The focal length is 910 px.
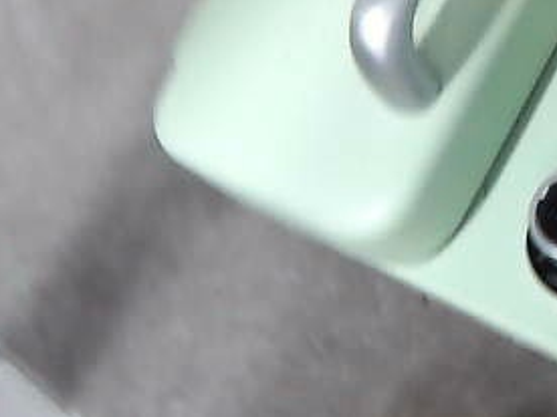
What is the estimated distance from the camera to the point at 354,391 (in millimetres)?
397

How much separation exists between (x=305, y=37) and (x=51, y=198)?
0.292m

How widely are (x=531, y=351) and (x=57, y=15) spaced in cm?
47.6

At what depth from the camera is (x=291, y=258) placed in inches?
17.83

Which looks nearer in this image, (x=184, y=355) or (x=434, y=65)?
(x=434, y=65)

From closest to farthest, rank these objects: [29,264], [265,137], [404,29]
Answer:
[404,29] < [265,137] < [29,264]

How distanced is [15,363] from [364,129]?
32.6 centimetres

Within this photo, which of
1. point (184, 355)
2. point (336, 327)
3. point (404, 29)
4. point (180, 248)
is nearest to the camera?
point (404, 29)

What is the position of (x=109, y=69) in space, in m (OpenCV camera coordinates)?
(-0.111, -0.092, 0.622)

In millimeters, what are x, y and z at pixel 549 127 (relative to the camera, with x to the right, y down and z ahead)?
(97, -29, 319)

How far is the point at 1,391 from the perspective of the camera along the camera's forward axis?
1.845 ft

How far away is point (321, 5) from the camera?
372 mm

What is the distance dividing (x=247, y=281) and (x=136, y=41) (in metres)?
0.223

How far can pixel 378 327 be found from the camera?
40.2 centimetres

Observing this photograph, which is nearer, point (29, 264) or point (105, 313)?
point (105, 313)

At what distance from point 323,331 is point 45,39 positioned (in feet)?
1.247

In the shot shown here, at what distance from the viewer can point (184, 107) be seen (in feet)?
1.343

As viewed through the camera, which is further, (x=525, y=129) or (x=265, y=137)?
(x=265, y=137)

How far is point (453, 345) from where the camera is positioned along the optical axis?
14.71 inches

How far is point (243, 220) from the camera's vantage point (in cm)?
48.6

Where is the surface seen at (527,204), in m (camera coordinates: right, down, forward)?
(0.087, -0.002, 0.312)

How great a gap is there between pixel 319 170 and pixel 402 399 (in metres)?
0.110

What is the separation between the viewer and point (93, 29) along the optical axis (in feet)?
2.149
